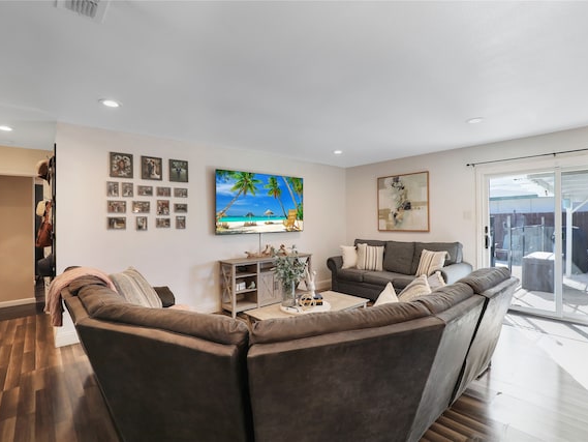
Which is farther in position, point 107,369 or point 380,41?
point 380,41

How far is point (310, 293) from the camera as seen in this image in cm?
323

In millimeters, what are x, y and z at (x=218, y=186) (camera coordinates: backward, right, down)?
(-4273, -1054, -478)

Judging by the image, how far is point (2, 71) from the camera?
2191mm

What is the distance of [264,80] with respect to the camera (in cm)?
229

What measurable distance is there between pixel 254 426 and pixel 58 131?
140 inches

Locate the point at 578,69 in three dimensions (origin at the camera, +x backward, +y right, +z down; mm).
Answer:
(-2072, 2028, -1075)

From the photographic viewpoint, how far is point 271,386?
1.10 m

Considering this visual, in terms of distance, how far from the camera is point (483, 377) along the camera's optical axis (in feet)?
7.86

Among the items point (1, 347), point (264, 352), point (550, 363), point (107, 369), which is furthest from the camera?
point (1, 347)

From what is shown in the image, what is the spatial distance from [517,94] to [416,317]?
2359mm

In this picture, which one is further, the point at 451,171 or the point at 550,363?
the point at 451,171

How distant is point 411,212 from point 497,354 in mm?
2656

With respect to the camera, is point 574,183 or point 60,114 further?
point 574,183

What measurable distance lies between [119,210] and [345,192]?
407 cm

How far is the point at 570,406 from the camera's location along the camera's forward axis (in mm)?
1993

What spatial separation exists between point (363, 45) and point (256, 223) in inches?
127

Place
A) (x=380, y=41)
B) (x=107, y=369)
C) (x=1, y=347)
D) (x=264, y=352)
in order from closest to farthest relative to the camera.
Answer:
(x=264, y=352)
(x=107, y=369)
(x=380, y=41)
(x=1, y=347)

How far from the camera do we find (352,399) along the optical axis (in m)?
1.22

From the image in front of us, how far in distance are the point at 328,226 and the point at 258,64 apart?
13.2 feet

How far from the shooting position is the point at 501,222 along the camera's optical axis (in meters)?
4.21

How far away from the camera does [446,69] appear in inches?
82.5

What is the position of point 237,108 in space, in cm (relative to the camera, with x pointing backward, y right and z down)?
(-288, -53, -107)
